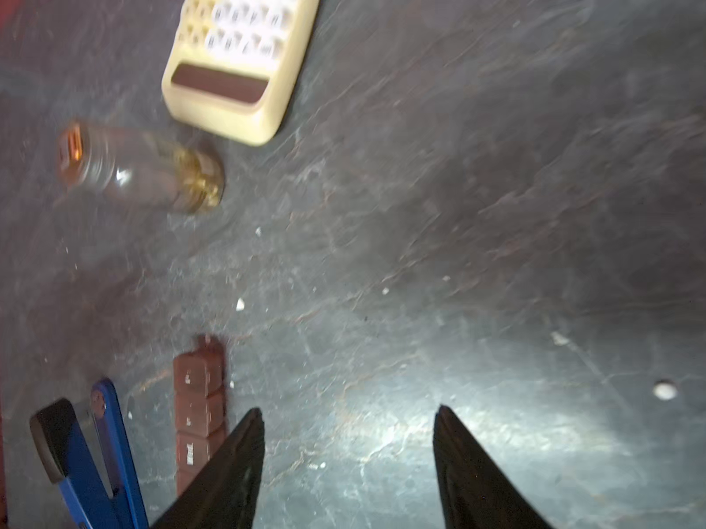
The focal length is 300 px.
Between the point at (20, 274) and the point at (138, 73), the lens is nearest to the point at (138, 73).
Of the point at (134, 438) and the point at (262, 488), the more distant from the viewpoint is the point at (134, 438).
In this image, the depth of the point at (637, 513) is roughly 14.6 centimetres.
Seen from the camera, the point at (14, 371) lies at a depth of 42.4 centimetres.
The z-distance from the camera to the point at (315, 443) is 21.7 centimetres.
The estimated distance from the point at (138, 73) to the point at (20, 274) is 34.4 centimetres.
